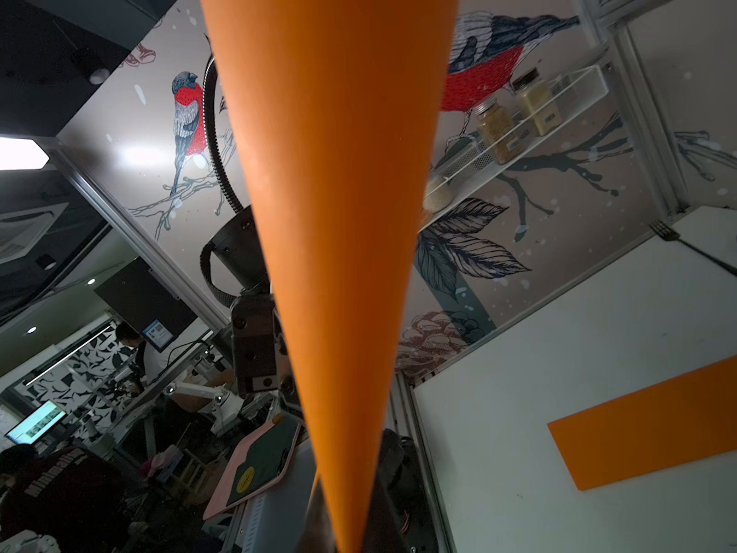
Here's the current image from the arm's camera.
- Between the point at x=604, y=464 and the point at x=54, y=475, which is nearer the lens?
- Of the point at x=54, y=475 and the point at x=604, y=464, the one in front from the camera's view is the point at x=604, y=464.
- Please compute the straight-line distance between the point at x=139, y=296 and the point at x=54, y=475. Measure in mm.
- The direct distance between the point at x=139, y=296 and the point at x=54, y=475 works out to 1964 millimetres.
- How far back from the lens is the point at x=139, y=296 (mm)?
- By my estimate, the point at x=139, y=296 is 813 millimetres from the camera.
